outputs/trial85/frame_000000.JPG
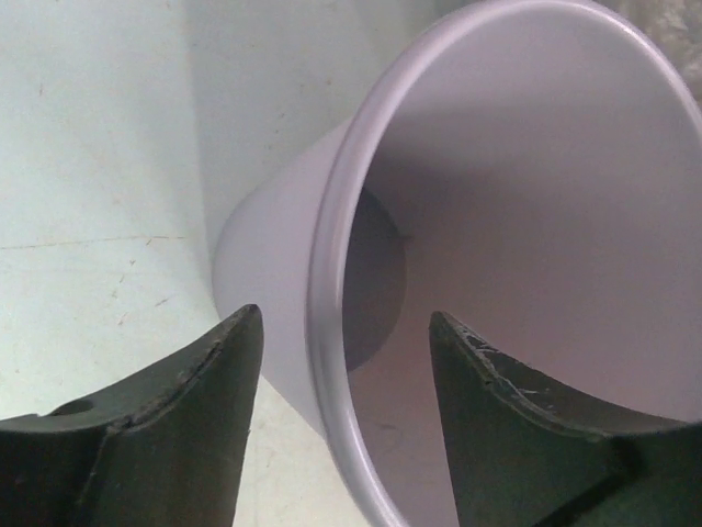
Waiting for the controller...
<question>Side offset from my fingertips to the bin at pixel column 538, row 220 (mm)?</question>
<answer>right by 133 mm</answer>
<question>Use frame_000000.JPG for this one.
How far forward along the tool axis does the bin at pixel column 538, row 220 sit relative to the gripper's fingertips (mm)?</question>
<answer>148 mm</answer>
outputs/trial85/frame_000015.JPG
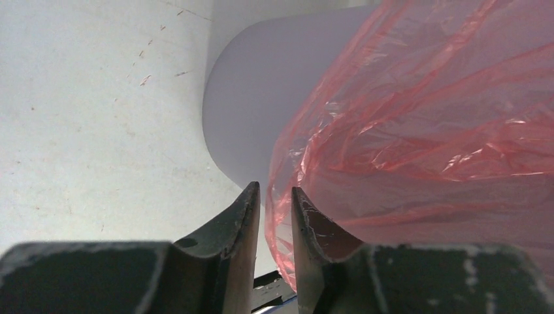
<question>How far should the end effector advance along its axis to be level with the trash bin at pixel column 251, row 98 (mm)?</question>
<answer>95 mm</answer>
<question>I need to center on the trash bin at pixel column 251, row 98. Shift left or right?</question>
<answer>left</answer>
